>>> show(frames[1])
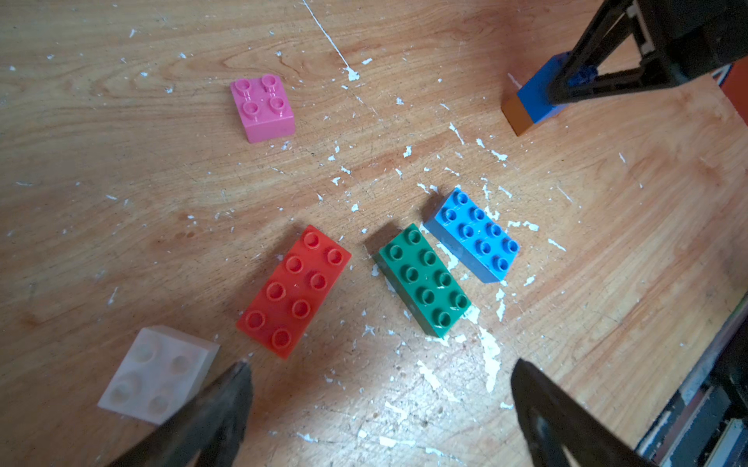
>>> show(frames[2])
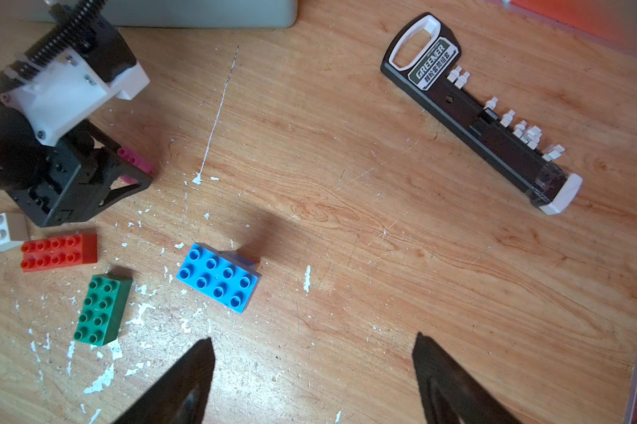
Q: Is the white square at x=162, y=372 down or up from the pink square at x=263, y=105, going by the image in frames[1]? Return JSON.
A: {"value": "down"}
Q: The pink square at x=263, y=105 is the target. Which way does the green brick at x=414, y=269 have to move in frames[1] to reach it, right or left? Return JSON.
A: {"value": "left"}
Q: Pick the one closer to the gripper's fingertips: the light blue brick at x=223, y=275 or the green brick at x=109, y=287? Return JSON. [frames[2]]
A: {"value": "light blue brick"}
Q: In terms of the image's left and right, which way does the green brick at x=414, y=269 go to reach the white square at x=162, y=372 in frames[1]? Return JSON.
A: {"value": "left"}
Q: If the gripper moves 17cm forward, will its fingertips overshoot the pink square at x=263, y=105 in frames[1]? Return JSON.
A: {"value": true}
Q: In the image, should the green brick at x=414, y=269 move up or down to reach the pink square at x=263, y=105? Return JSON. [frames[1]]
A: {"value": "up"}
